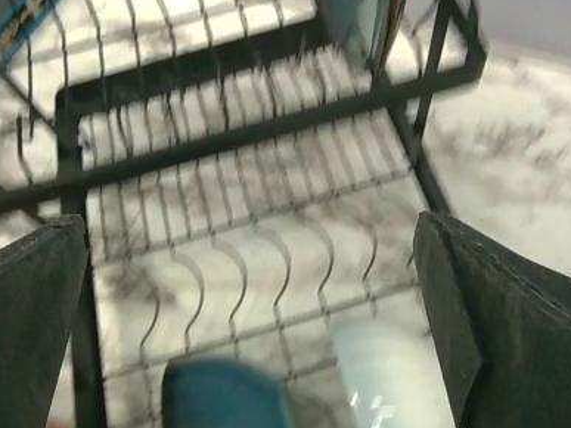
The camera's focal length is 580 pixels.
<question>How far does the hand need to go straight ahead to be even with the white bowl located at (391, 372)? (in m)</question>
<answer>Something like 0.029 m.</answer>
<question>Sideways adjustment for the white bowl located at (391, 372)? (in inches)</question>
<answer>Probably 2.7 in right.</answer>
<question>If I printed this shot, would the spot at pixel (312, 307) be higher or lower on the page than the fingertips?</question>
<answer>In the shot, the spot at pixel (312, 307) appears lower than the fingertips.</answer>
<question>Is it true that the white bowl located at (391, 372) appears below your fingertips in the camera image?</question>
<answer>Yes.</answer>
